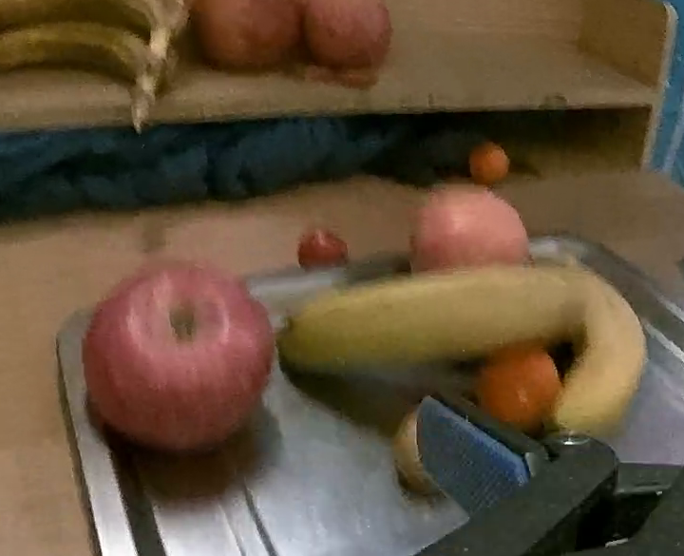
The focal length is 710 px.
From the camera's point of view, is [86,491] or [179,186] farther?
[179,186]

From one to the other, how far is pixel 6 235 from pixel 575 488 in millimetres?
346

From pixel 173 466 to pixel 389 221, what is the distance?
0.23 metres

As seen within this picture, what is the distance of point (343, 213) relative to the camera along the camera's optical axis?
0.43 meters

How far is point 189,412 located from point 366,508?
0.07 metres

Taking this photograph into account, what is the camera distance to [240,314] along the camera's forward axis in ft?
0.79

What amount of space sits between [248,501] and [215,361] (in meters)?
0.05

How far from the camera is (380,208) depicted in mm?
440

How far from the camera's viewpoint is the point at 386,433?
26.8 centimetres

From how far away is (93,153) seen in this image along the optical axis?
0.37 meters

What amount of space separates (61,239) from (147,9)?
143mm

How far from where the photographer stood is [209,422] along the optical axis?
226 mm

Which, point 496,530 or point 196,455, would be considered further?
point 196,455

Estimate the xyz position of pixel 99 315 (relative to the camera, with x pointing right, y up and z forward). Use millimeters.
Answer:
(-80, -13, 227)

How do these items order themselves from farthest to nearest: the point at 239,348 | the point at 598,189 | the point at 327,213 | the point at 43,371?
the point at 598,189 > the point at 327,213 > the point at 43,371 > the point at 239,348

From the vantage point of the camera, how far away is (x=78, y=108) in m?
0.36

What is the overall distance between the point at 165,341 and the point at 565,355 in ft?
0.55

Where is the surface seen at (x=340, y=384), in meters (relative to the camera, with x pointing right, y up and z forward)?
(0.000, -0.043, 0.290)

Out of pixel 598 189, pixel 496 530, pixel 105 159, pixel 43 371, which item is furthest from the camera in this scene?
pixel 598 189

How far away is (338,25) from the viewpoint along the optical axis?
1.436ft

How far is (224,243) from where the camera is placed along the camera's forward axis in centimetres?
38.3

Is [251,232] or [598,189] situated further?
[598,189]

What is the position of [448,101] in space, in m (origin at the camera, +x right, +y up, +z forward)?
(0.072, 0.113, 0.452)
